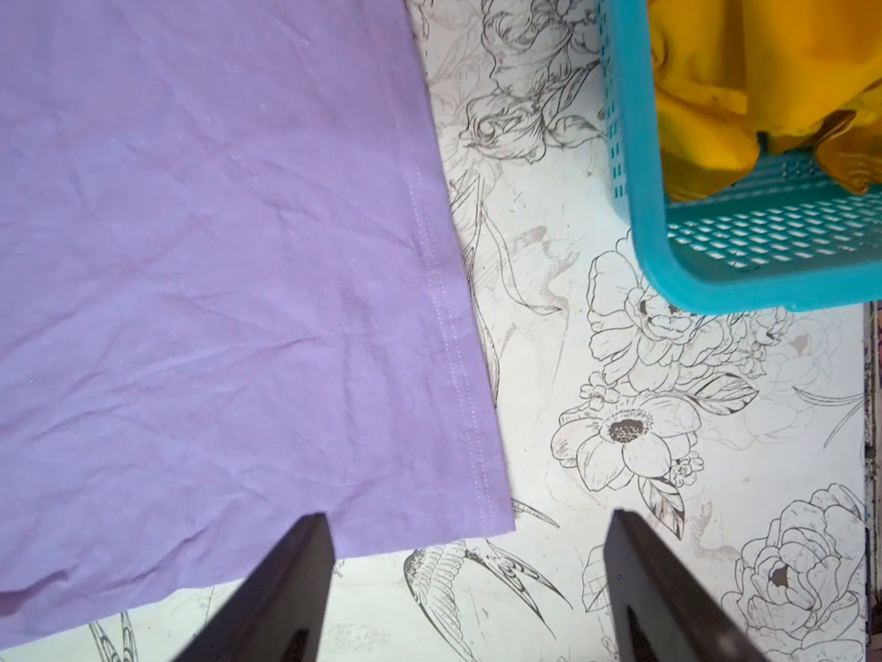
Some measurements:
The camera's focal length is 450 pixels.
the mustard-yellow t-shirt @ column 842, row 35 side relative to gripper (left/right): Right
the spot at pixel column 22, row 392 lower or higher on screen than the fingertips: Higher
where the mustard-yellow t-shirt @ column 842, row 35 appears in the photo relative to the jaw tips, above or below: Above
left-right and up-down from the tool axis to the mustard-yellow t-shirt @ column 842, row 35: Right: 0.143 m and up: 0.092 m
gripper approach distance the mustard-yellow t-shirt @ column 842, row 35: 0.134 m
